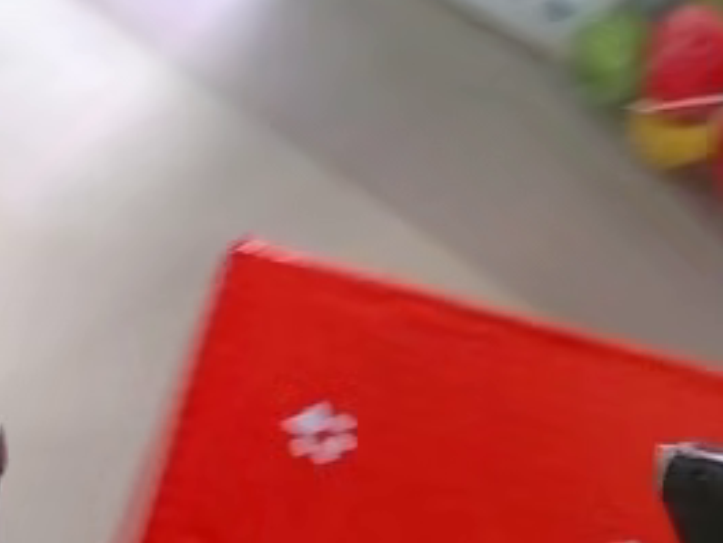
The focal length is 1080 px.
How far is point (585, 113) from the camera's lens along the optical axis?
374 millimetres

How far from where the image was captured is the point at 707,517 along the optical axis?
0.317ft

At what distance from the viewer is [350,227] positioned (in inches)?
13.16

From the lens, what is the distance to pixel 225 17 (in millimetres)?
400

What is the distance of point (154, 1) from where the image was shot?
1.328 ft

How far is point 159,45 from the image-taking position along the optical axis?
1.273 feet

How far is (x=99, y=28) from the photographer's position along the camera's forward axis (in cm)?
39.4
